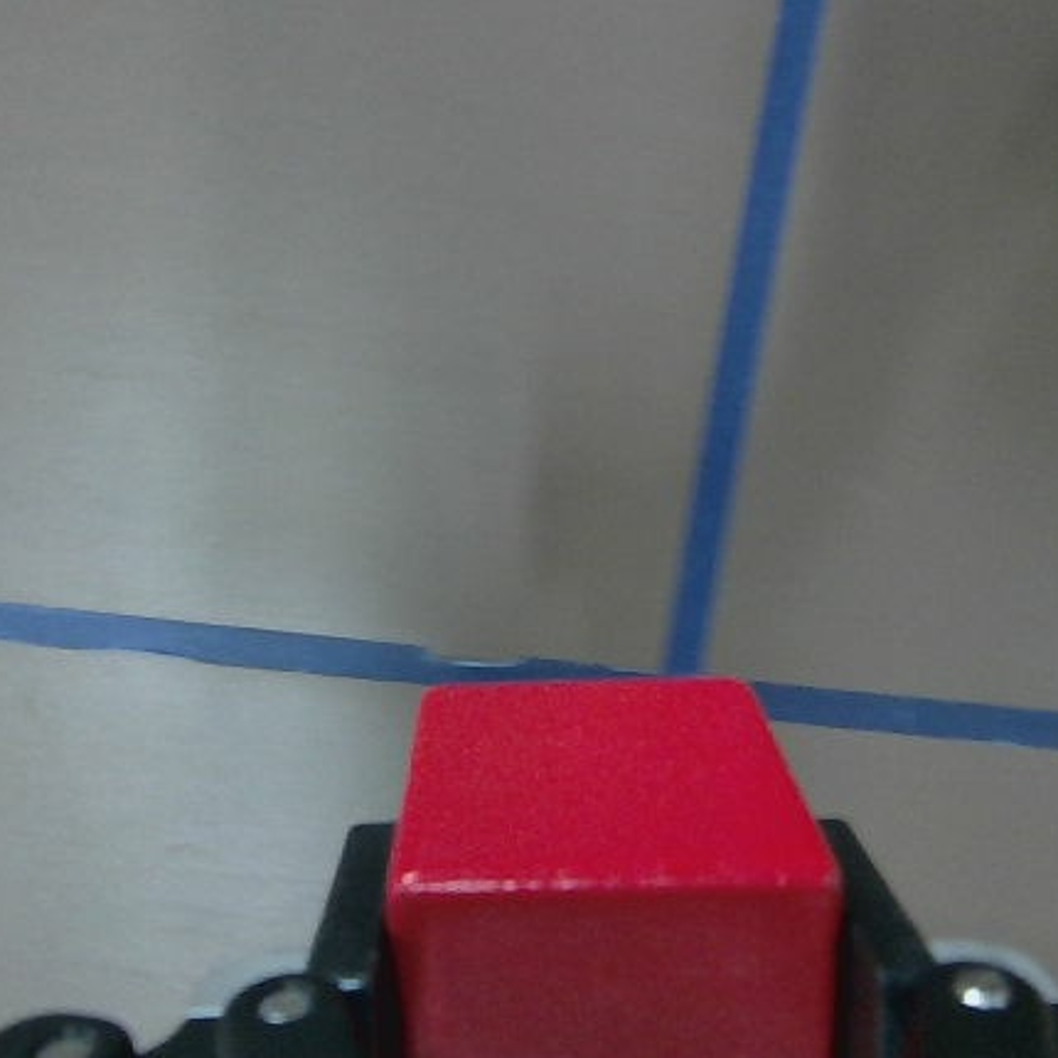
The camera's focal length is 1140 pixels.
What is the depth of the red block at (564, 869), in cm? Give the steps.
Actual size ≈ 4.9 cm
Edge pixels: (392, 869), (835, 869)
Size in the image = 835 - 392 = 443 px
Depth = focal length × actual size / size in the image = 1140 × 4.9 / 443 = 12.6 cm
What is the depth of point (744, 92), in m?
0.265
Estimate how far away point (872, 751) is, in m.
0.293
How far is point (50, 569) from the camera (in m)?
0.287
